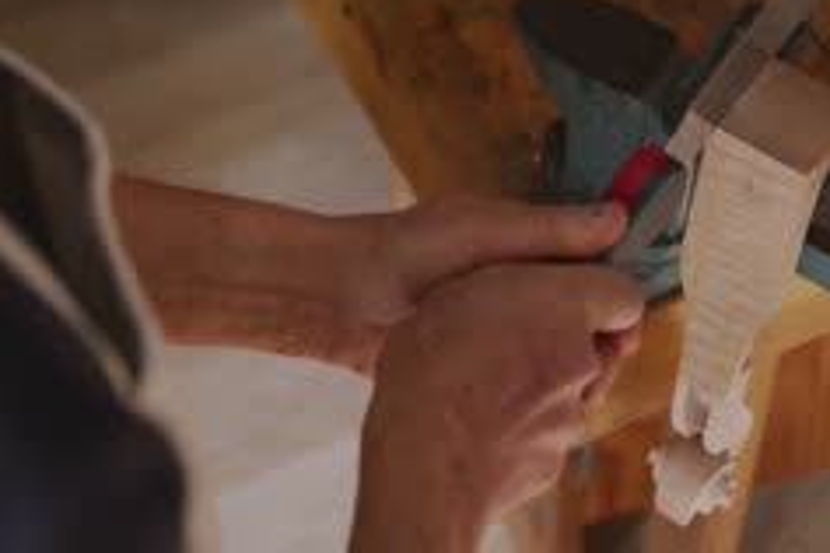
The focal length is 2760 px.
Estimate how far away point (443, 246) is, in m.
1.272
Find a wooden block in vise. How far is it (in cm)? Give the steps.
Position in the image: (744, 267)
Edges: (677, 523), (793, 68)
Size in the image = √((793 − 677)² + (523 − 68)²) = 470 px
Physical size ≈ 19.8 cm
Depth = focal length × physical size ÷ size in the image = 2760 × 19.8 ÷ 470 = 116.3 cm
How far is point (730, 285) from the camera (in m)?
1.188
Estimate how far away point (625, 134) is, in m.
1.258
